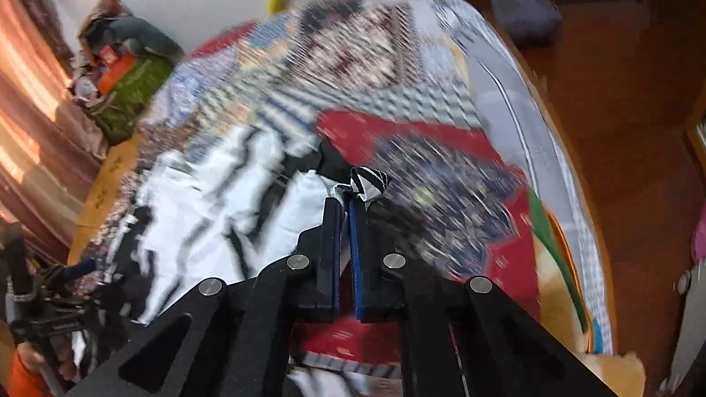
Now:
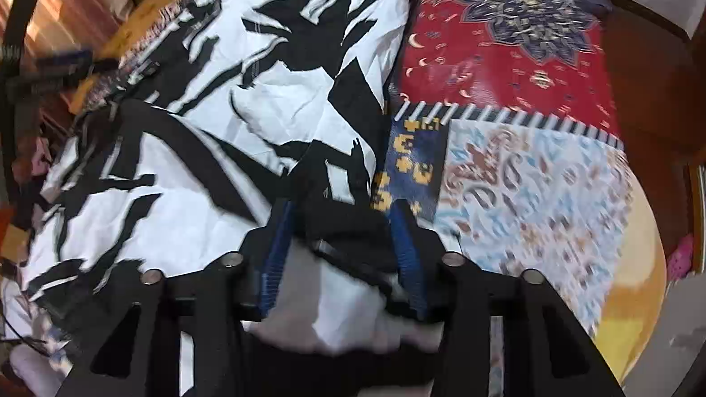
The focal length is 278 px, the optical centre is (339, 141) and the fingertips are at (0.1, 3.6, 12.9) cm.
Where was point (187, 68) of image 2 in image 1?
[143, 282]
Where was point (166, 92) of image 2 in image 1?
[135, 305]
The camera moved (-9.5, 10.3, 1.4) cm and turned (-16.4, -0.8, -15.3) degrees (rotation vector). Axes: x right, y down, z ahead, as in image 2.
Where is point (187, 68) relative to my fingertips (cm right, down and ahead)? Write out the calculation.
Match in image 1: (143, 282)
Lens distortion: too large to triangulate
Depth ≈ 24.6 cm
Right of the camera ≈ -15.5 cm
Down from the camera ≈ -7.4 cm
Offset = (right, down, depth) − fingertips = (-15.5, -7.4, 24.6) − (0.1, 3.6, 12.9) = (-15.6, -11.0, 11.7) cm
Between the fingers? no
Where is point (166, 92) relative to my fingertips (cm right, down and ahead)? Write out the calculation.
Match in image 1: (135, 305)
Lens distortion: too large to triangulate
Depth ≈ 23.5 cm
Right of the camera ≈ -17.3 cm
Down from the camera ≈ -4.8 cm
Offset = (right, down, depth) − fingertips = (-17.3, -4.8, 23.5) − (0.1, 3.6, 12.9) = (-17.4, -8.4, 10.6) cm
Between the fingers? no
